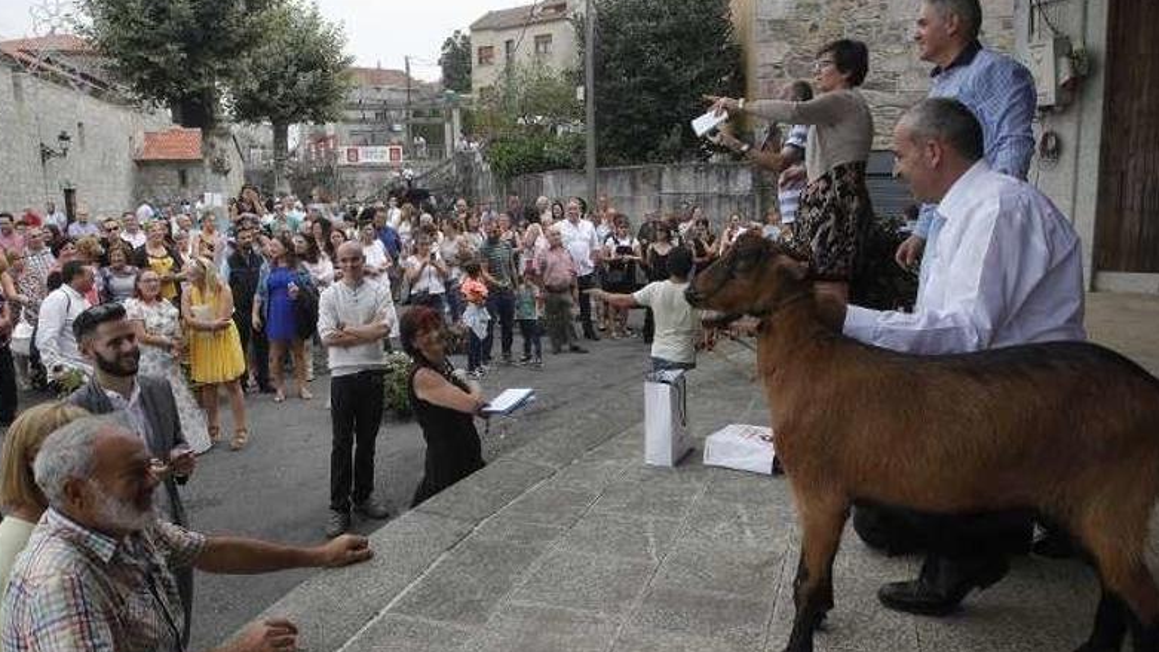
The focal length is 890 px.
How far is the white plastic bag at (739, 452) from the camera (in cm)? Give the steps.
Endpoints: (704, 443), (775, 452)
Real size ≈ 41.5 cm
Size in the image = √((775 - 704)² + (452 - 443)²) = 72 px
Depth = focal length · real size / size in the image = 890 · 41.5 / 72 = 513.0 cm
